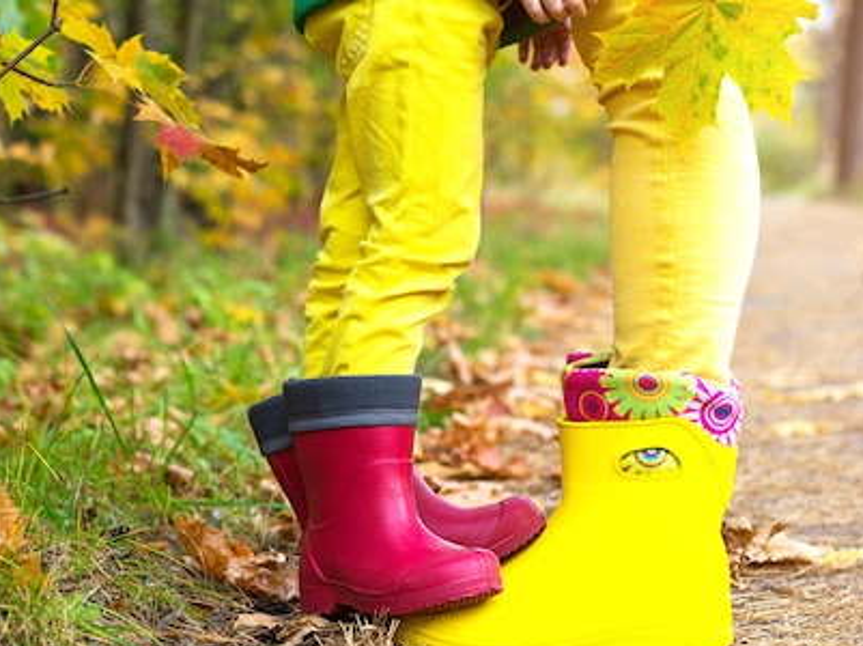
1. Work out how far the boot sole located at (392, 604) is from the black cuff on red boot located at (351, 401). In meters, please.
~0.18 m
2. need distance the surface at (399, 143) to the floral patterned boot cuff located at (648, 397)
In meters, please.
~0.30 m
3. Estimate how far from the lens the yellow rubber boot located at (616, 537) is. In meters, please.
~1.72 m
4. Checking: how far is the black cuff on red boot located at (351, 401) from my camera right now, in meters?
~1.67 m
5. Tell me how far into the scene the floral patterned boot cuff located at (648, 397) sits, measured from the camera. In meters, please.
~1.70 m
